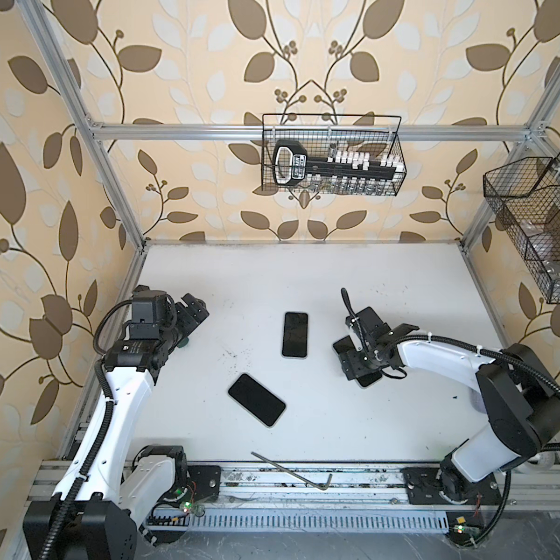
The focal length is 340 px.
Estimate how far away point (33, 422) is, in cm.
75.5
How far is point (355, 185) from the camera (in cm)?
88.8
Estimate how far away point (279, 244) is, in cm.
125.3
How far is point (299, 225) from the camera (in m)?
1.212
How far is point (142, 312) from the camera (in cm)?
58.8
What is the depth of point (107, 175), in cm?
102.8
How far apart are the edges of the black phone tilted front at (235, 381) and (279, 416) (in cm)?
14.2
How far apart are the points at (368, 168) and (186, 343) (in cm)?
67.4
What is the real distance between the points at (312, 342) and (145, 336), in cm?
50.9
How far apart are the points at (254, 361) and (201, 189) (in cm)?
56.1
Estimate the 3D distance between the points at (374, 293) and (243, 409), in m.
0.533
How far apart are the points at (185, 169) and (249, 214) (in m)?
0.249
